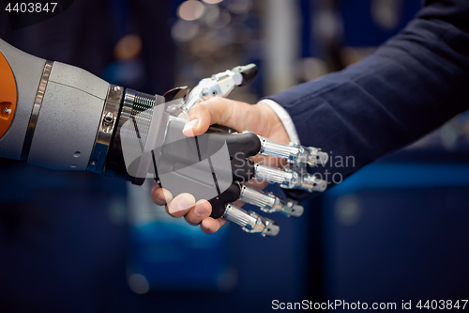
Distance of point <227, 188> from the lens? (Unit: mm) 431 millimeters
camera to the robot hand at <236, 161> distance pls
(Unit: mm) 418 millimeters
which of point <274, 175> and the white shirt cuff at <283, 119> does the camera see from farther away the white shirt cuff at <283, 119>
